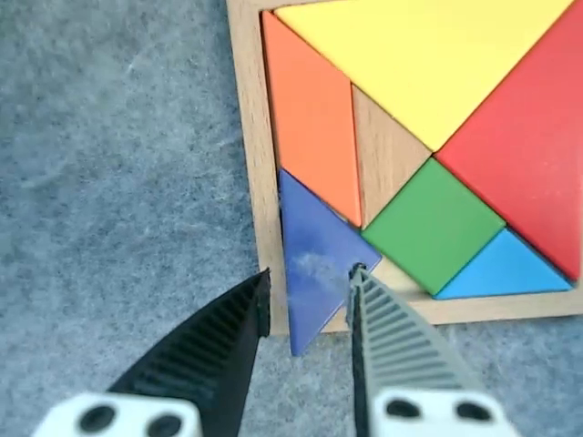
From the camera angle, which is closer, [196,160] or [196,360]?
[196,360]

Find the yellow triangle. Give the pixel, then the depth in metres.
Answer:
[428,55], 0.130 metres

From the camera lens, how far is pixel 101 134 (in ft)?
0.486

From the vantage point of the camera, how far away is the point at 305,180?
0.461ft

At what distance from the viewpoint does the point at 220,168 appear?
0.149 metres

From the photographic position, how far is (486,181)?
0.448ft

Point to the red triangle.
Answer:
(519, 155)

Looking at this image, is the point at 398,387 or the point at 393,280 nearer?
the point at 398,387

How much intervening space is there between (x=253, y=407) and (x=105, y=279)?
0.263ft

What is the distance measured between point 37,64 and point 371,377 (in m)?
0.148

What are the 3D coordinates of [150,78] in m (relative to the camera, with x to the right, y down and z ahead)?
(-0.049, -0.049, 0.143)

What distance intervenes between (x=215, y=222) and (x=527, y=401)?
0.474ft

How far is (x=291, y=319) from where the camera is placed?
153 mm

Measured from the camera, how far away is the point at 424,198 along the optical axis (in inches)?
5.47

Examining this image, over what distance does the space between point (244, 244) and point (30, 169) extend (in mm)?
83

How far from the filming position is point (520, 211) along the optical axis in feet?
0.453

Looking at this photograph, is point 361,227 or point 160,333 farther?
point 160,333

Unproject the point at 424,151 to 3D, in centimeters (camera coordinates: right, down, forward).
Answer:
(4.4, -2.2, 13.6)

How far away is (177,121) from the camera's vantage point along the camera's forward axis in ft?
0.478
